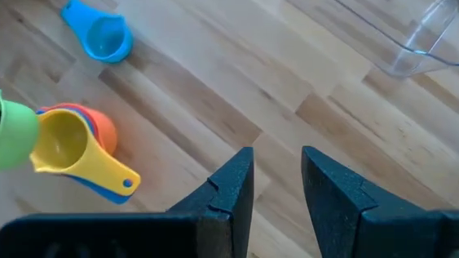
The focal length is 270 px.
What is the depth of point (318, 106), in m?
0.356
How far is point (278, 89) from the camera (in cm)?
36.1
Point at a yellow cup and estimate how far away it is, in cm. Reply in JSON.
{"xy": [69, 155], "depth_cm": 32.6}
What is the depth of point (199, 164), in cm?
35.5
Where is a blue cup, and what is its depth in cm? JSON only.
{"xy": [100, 28], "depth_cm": 36.0}
